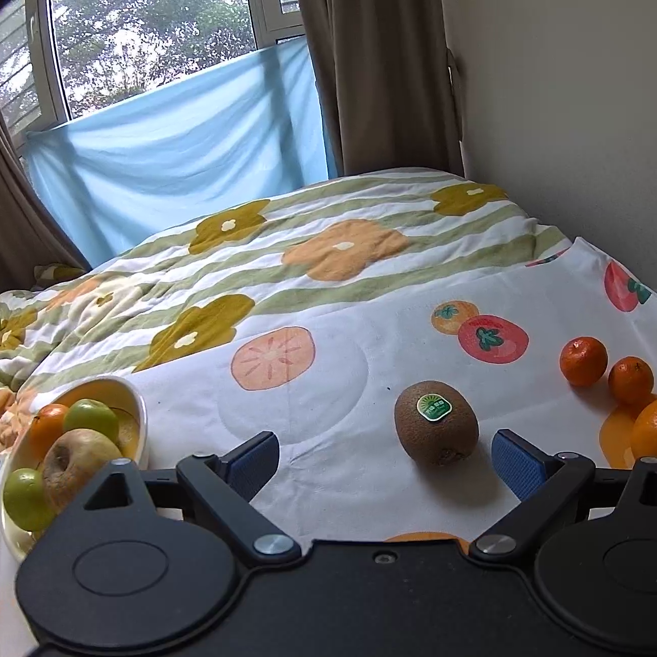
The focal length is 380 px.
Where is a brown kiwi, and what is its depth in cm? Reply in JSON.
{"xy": [436, 423], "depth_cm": 21.7}
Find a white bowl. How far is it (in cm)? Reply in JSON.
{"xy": [134, 400], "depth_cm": 26.5}
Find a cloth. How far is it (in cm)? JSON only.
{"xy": [341, 364], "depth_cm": 31.5}
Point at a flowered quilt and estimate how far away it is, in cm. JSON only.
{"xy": [311, 238], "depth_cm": 91.7}
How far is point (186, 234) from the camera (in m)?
1.078
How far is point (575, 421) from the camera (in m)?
0.242
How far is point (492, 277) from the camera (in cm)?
38.6
